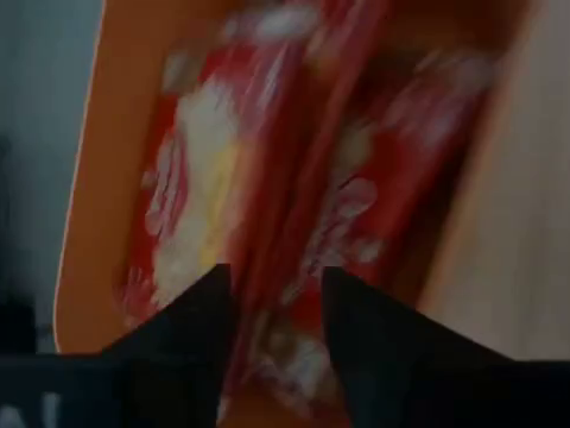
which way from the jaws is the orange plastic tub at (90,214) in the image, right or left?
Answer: left
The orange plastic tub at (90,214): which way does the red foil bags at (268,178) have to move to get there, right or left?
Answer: left
